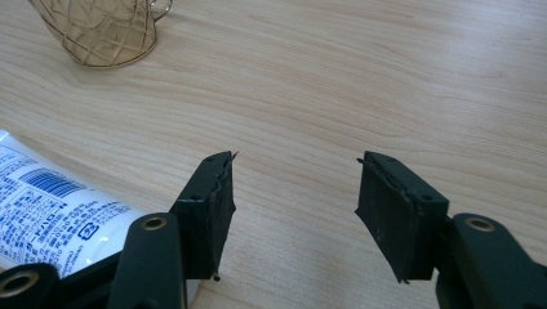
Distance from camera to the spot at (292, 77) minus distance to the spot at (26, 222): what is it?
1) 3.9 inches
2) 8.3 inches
1

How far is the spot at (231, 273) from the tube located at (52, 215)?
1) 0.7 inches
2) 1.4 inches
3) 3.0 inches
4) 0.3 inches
3

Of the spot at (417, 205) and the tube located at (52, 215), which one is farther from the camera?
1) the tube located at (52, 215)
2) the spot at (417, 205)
1

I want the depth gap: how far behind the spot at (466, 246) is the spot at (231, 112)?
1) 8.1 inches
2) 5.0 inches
2

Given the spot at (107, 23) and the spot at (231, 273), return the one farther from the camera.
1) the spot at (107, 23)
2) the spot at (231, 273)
1

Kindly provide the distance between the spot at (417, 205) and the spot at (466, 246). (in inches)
0.5 inches

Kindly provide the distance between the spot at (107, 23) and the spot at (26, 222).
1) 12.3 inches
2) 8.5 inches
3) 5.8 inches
3

